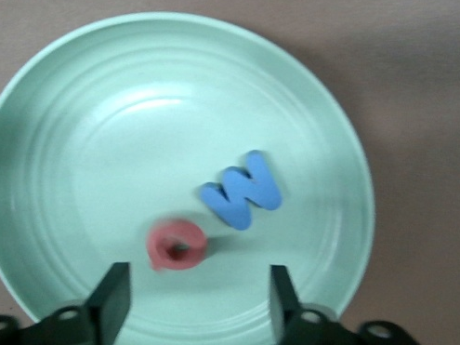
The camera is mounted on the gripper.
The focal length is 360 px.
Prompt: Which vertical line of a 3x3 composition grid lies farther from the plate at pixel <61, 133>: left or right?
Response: right

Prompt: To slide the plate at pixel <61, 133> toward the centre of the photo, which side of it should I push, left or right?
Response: left

